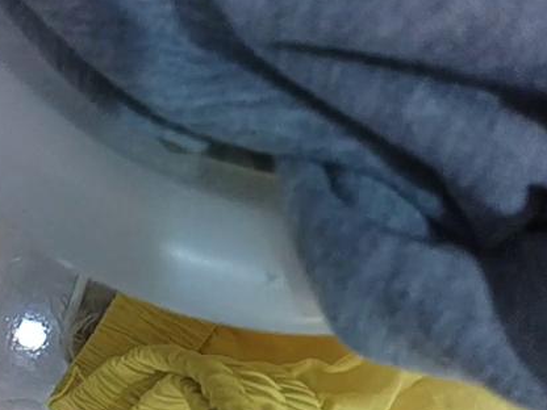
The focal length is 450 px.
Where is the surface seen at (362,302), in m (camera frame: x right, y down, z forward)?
(0.010, 0.011, 0.047)

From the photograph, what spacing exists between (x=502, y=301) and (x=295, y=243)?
24mm

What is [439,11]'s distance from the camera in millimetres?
40

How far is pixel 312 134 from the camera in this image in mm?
54

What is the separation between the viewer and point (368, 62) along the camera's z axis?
4.6 cm

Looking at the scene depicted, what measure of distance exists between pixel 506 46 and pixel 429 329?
0.030 metres

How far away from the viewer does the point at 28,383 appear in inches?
7.59

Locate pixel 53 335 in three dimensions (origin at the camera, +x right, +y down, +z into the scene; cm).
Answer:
(-10.6, 6.4, 19.2)

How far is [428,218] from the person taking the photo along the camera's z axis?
0.052m

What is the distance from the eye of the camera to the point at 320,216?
0.051 meters

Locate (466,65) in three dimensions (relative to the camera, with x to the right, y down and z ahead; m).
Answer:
(0.020, -0.014, 0.042)

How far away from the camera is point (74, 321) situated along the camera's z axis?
0.640 feet

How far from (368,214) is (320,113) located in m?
0.013

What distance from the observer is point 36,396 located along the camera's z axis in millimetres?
196

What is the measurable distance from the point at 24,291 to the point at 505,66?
0.206 meters

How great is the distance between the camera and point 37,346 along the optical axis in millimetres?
191

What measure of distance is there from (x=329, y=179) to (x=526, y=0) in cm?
3.1
